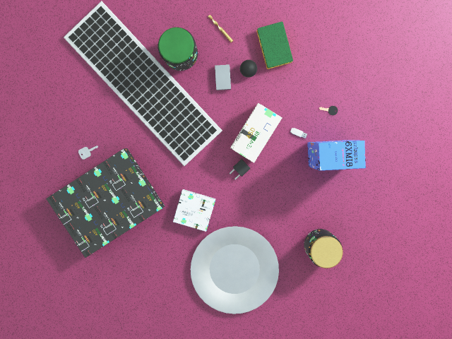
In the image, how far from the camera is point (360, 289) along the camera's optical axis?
1.51 m

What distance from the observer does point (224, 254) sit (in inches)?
59.17

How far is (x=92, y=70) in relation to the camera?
4.862 ft

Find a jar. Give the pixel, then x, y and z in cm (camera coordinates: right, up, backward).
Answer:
(323,248), at (22.9, -18.6, -139.6)

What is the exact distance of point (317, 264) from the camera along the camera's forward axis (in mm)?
1399

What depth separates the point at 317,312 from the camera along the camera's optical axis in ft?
4.97

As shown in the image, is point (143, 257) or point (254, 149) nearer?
point (254, 149)

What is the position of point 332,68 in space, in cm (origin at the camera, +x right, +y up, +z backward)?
(26.4, 25.2, -148.1)

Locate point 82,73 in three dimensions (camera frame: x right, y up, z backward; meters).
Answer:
(-0.356, 0.238, -1.482)

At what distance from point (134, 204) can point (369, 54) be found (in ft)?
2.25

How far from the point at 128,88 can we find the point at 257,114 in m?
0.33

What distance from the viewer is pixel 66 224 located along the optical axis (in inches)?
56.77

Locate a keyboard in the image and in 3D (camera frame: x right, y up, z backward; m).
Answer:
(143, 83), at (-0.205, 0.212, -1.470)

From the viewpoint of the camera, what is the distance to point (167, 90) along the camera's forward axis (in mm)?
1467

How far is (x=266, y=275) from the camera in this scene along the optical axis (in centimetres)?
149.9

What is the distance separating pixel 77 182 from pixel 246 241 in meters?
0.44

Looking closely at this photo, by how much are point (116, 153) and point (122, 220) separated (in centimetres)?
16.3
